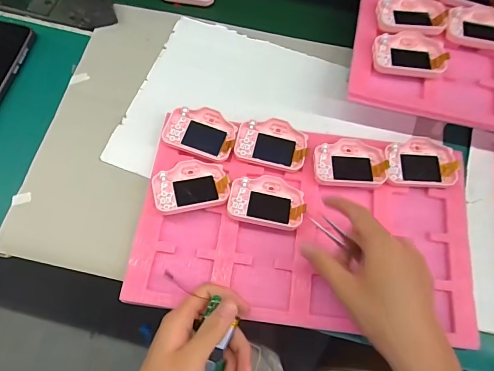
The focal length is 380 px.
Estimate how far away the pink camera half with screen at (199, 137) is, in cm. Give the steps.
Endpoints: (165, 121), (234, 143)
True span ≈ 8.9 cm
Apparent span = √((234 - 165)² + (143 - 121)²) = 72 px
Distance from the camera = focal length × true span / apparent span = 380 × 8.9 / 72 = 47.0 cm
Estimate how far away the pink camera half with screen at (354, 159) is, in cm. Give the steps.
Endpoints: (313, 160), (387, 164)
True span ≈ 8.9 cm
Apparent span = √((387 - 313)² + (164 - 160)²) = 74 px
Distance from the camera = focal length × true span / apparent span = 380 × 8.9 / 74 = 45.7 cm
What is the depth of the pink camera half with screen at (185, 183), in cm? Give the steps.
Endpoints: (152, 192), (229, 177)
True span ≈ 9.1 cm
Apparent span = √((229 - 152)² + (192 - 177)²) = 78 px
Distance from the camera = focal length × true span / apparent span = 380 × 9.1 / 78 = 44.3 cm
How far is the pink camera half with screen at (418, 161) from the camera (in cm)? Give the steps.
Endpoints: (388, 160), (460, 162)
True span ≈ 8.8 cm
Apparent span = √((460 - 388)² + (162 - 160)²) = 72 px
Distance from the camera = focal length × true span / apparent span = 380 × 8.8 / 72 = 46.4 cm
